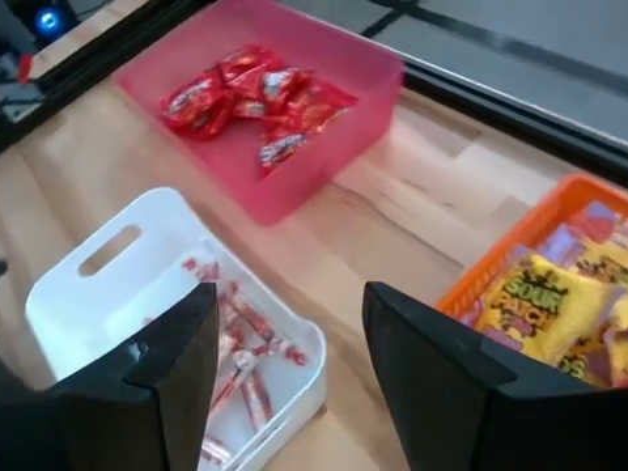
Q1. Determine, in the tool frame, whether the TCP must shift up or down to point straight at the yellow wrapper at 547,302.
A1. Go down.

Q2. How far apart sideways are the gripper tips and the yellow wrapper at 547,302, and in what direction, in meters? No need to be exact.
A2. That's 0.14m to the right.

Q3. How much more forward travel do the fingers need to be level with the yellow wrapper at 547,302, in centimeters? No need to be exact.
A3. 11cm ahead.

